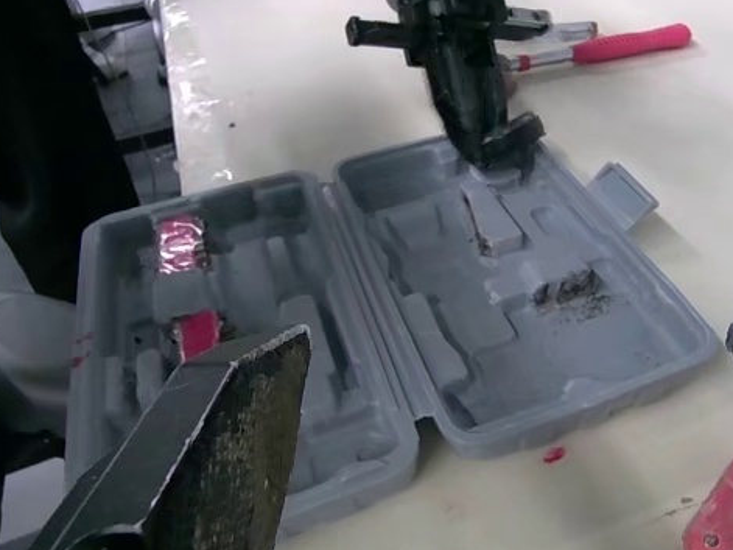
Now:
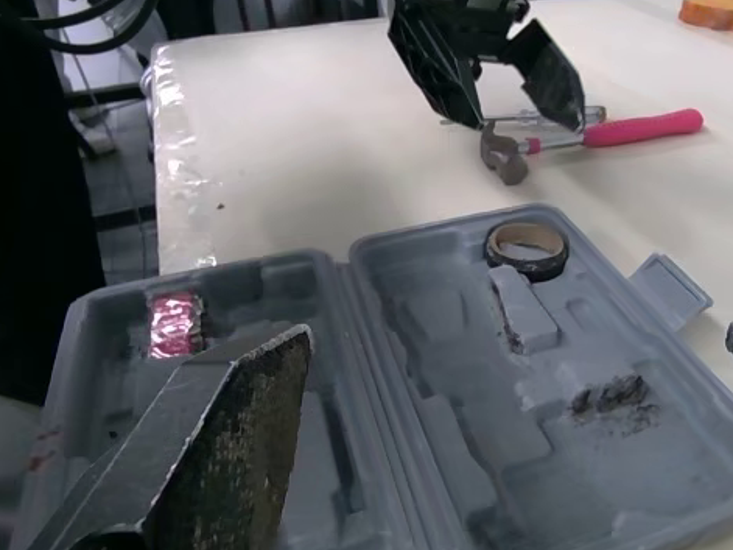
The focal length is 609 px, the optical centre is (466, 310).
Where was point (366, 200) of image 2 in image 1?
[347, 124]
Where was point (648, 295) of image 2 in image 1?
[603, 200]
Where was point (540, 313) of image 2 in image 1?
[507, 221]
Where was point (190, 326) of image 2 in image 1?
[194, 244]
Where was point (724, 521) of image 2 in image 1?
[656, 383]
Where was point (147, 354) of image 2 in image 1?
[158, 269]
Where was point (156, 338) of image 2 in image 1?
[165, 255]
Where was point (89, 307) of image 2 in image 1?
[101, 232]
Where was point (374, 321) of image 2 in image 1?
[358, 232]
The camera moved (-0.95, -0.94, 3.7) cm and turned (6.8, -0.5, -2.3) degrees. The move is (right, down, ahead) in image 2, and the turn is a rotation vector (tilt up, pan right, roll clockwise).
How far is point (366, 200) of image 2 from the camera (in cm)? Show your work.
Match in image 1: (347, 124)
Lens distortion: small
Without the rotation = (347, 124) rotated by (-6.8, 0.5, 2.3) degrees = (362, 196)
Disparity in x = 362 - 366 = -4 px, too small to triangulate
Depth ~ 39.0 cm
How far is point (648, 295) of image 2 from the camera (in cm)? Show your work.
Match in image 1: (603, 200)
Lens distortion: small
Without the rotation = (603, 200) rotated by (-6.8, 0.5, 2.3) degrees = (610, 279)
Disparity in x = 610 - 648 = -38 px
Pixels from centre = 610 - 466 = 144 px
Depth = (focal length * move right - pixels from centre * move ahead) / disparity = (609 * (-0.95) - 144 * 3.7) / (-38) = (-578.55 - 532.8) / (-38) = -1111.35 / (-38) = 29.2 cm
